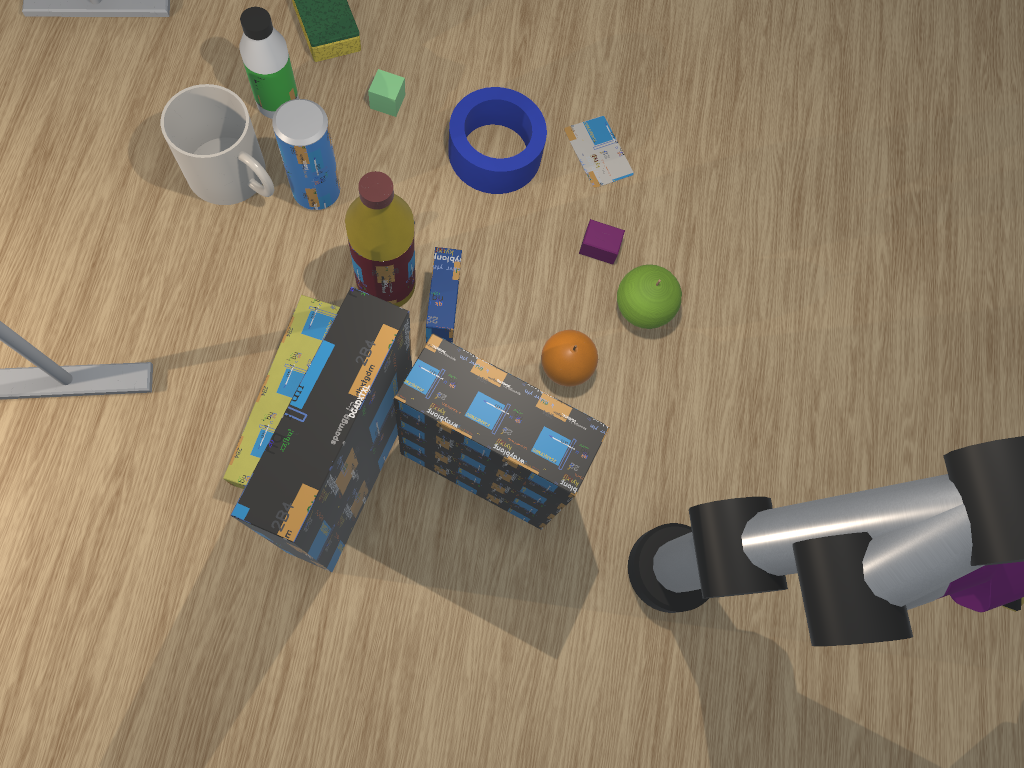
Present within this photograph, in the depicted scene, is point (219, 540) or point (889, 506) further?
point (219, 540)

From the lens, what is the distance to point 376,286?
844 mm

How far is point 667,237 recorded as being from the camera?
0.963 meters

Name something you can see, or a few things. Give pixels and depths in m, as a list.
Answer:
- box (443,293): 0.841 m

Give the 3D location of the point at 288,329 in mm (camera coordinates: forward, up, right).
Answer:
(847, 55, -227)

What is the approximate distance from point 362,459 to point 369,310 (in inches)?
5.69

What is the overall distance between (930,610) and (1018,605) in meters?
0.218

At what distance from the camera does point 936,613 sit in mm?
863

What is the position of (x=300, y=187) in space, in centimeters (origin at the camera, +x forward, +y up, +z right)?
(88.2, 20.8, -22.3)

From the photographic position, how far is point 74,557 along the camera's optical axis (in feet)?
2.613

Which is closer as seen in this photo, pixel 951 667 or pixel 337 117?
pixel 951 667

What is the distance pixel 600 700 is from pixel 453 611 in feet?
0.542

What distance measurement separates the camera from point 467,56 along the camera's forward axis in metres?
1.010

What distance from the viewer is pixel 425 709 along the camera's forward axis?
787 millimetres

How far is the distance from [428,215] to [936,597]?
628 mm

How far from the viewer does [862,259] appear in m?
0.980

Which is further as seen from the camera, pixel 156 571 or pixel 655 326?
pixel 655 326

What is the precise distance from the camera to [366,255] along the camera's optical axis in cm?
78.0
